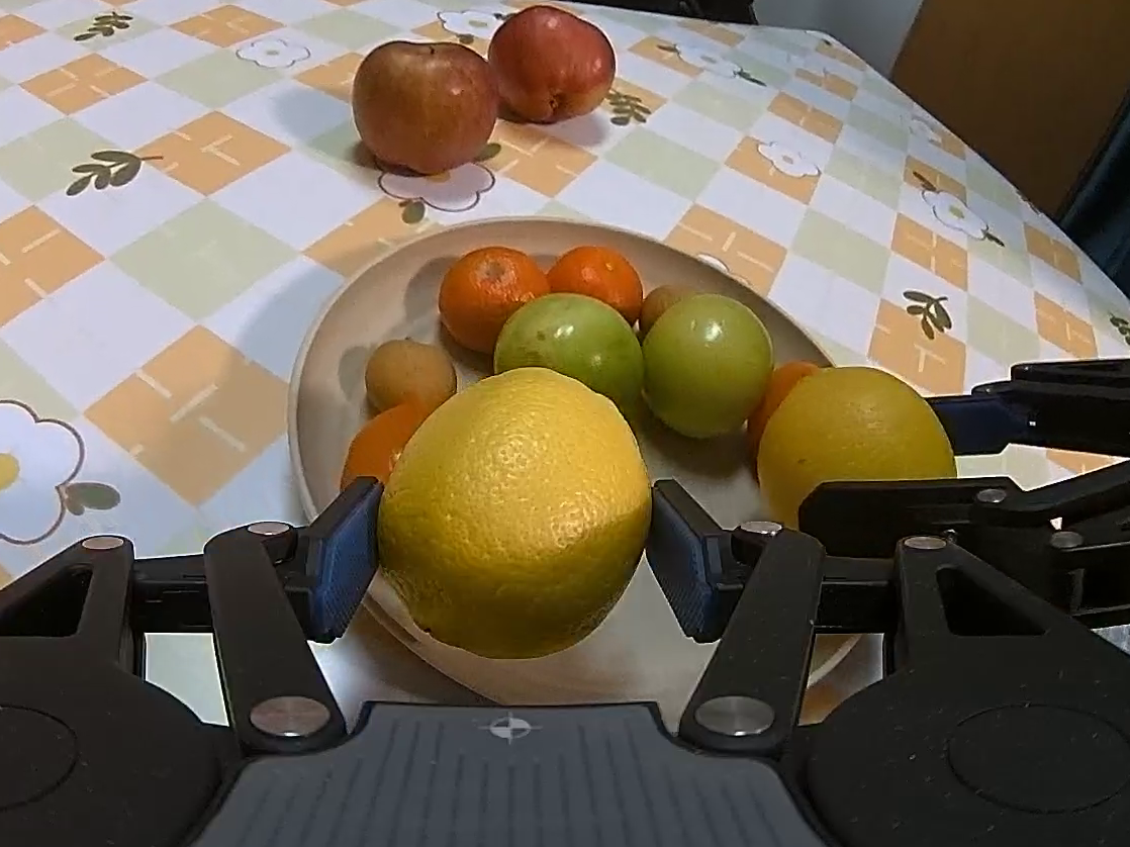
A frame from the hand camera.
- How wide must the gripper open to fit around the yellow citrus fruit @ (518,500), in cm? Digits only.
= 4.8
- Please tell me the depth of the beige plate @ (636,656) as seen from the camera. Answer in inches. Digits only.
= 7.6
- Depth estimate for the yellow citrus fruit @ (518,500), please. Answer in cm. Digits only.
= 12.6
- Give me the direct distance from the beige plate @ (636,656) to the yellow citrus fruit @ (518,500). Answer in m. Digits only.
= 0.097
